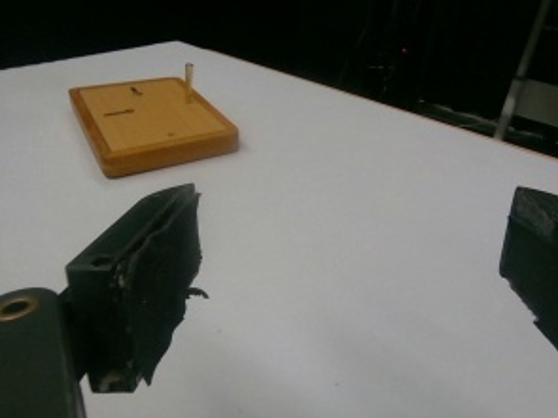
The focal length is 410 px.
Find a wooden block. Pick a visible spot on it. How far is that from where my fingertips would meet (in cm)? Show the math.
Where the fingertips would meet: at (342, 214), depth ≈ 11.2 cm
Wooden block: at (152, 127), depth ≈ 36.8 cm
Forward = object depth − fingertip depth = 36.8 − 11.2 = 25.6 cm
Right of the fingertips ≈ -15.0 cm
Down from the fingertips ≈ -6.3 cm
Straight-line distance = √(forward² + right² + down²) = √(25.6² + (-15.0)² + (-6.3)²) = 30.3 cm
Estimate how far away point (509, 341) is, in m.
0.226
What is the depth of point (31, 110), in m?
0.428
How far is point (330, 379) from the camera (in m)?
0.199
